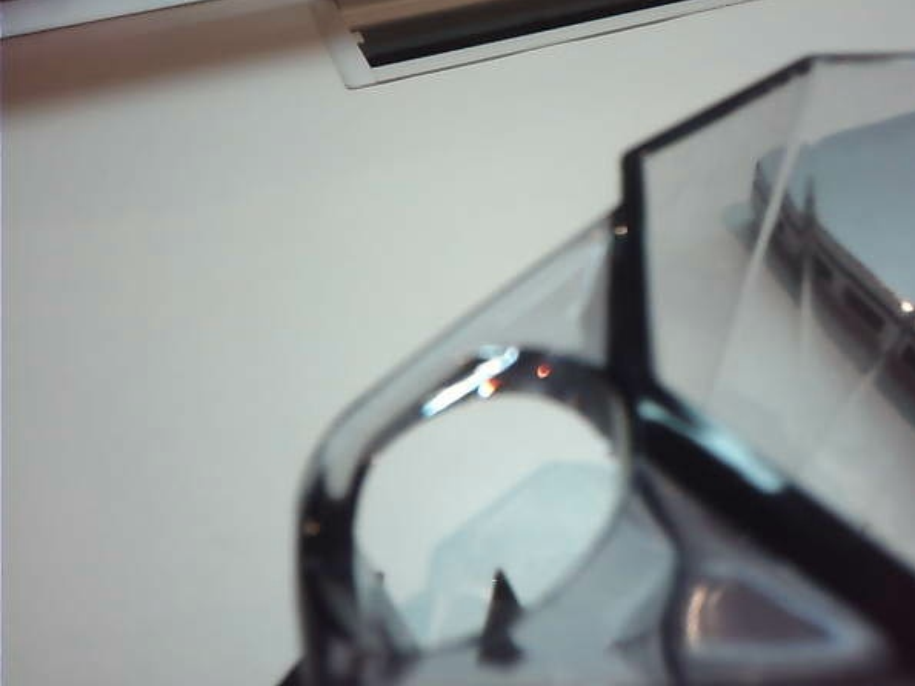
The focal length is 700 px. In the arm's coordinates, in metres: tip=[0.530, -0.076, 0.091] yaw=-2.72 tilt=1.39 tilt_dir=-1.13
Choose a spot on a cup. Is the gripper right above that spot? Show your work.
Cup: pixel (801, 363)
Spot straight below the gripper: below the image
Error right in the image ≈ 0.081 m
Error up in the image ≈ 0.084 m
Image right, in the arm's axes = (cos(yaw), sin(yaw)) = (cos(-2.72), sin(-2.72)) = (-0.912, -0.409)
Image up, in the arm's axes = (-sin(yaw), cos(yaw)) = (0.409, -0.912)
Move = error right * image right + error up * image up = 0.081 * (-0.912, -0.409) + 0.084 * (0.409, -0.912) = (-0.040, -0.110) m
New position = tip + move = (0.530, -0.076) + (-0.040, -0.110) = (0.490, -0.186) m
Distance to move = sqrt((-0.040)^2 + (-0.110)^2) = 0.117 m
Lined up (within 0.02 m)? 0.117 >= 0.02, so no
